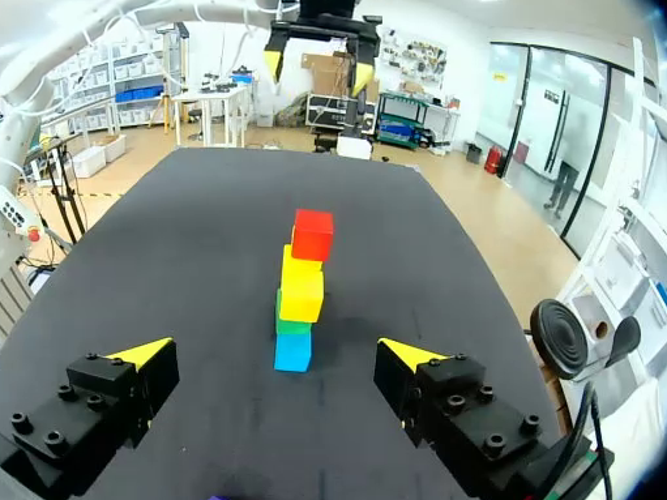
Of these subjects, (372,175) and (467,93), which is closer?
(372,175)

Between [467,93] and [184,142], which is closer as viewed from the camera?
[184,142]

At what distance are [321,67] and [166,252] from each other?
397.8 centimetres

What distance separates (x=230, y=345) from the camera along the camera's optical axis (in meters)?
0.244

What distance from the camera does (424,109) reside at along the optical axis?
3.794 m

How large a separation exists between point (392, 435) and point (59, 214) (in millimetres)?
2573

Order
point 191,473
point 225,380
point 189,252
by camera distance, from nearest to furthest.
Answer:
1. point 191,473
2. point 225,380
3. point 189,252

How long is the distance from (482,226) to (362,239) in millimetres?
2305

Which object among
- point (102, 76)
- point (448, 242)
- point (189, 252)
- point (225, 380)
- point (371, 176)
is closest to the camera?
point (225, 380)

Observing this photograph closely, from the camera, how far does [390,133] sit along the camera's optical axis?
380.4 cm

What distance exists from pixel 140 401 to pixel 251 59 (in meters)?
4.390

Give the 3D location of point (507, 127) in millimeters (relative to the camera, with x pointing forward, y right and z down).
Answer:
(3560, 2958, -1943)

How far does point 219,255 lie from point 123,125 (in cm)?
486.6

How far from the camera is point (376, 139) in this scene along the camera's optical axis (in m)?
3.764

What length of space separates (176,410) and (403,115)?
4.460m

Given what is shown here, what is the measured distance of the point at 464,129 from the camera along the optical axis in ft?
13.949

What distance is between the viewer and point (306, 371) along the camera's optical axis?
24.0cm

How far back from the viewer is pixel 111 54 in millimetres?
2424

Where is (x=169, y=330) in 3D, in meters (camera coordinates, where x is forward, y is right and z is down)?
(0.237, -0.165, 0.085)

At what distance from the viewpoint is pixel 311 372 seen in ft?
0.788

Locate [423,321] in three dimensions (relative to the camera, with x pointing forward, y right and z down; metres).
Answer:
(0.314, 0.111, 0.085)

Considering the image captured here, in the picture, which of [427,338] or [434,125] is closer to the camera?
[427,338]

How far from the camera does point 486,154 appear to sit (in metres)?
4.189
